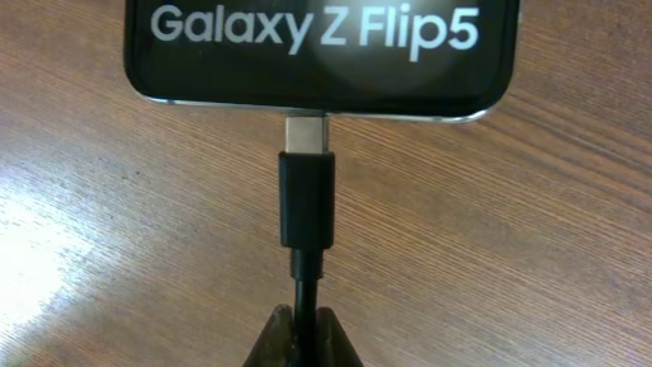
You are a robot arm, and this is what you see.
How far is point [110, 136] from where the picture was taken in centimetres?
Approx. 29.2 centimetres

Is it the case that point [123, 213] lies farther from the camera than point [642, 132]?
Yes

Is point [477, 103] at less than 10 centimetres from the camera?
Yes

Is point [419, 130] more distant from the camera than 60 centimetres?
No

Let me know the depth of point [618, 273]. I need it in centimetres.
Approx. 24.6 centimetres

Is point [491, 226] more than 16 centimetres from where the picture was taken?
Yes

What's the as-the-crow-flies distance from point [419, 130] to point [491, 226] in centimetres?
Approx. 7.4 centimetres

